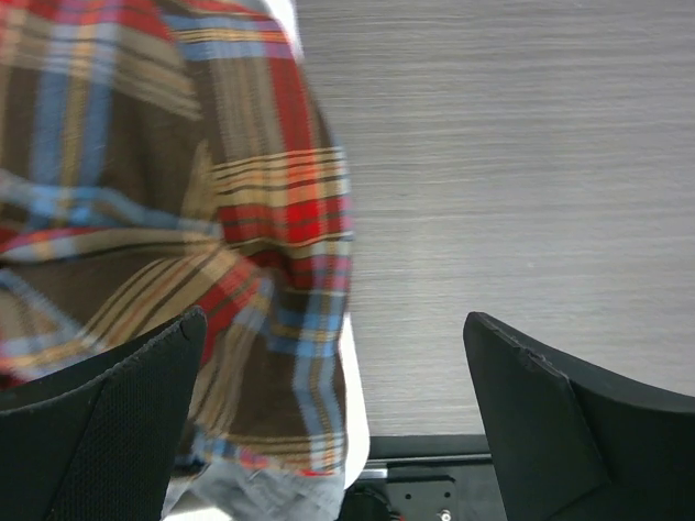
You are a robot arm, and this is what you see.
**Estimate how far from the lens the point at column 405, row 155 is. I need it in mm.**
Approximately 435 mm.

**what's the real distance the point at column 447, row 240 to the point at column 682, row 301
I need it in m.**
Approximately 0.253 m.

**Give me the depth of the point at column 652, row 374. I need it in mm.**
Approximately 441 mm.

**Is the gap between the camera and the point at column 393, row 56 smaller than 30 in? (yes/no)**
Yes.

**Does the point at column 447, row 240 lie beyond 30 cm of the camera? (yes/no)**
Yes.

